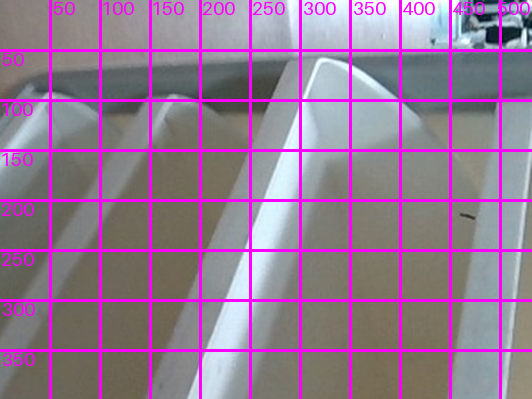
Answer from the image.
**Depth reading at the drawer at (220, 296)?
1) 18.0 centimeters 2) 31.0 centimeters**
1

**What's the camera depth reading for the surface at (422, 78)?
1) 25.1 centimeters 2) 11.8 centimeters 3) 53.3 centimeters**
1

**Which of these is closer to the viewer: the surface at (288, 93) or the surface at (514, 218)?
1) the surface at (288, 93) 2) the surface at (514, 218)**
2

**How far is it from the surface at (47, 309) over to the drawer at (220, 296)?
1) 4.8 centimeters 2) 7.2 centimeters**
2

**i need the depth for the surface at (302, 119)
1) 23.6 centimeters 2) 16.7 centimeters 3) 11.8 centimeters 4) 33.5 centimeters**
1

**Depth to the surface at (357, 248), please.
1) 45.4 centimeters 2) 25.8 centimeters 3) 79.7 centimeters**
2

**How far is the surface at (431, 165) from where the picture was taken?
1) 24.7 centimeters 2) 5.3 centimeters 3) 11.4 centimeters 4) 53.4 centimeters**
1

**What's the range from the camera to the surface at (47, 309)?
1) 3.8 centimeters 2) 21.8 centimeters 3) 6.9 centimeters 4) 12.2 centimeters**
2

